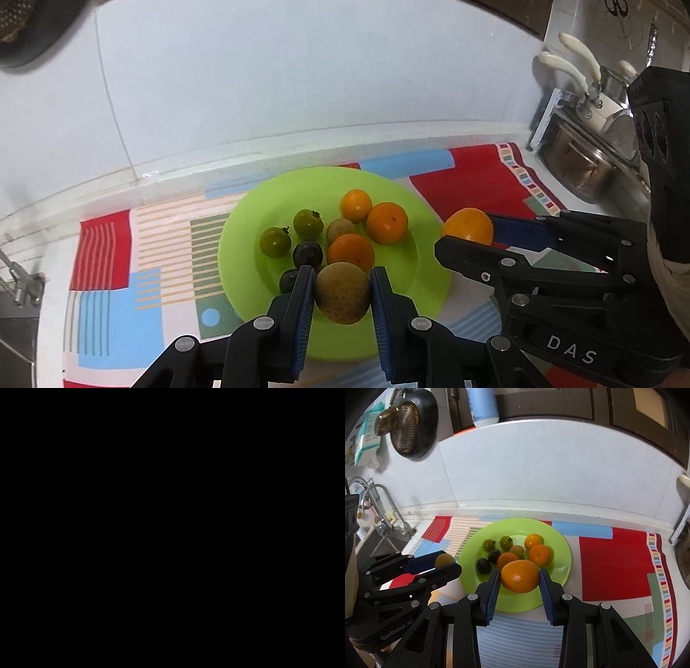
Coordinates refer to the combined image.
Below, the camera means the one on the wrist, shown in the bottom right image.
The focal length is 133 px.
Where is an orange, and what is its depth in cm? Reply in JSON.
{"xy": [519, 575], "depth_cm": 10.3}
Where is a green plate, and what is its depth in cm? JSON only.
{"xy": [558, 539], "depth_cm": 26.3}
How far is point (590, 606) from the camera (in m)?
0.07
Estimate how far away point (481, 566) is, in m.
0.23
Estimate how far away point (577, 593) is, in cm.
19.5
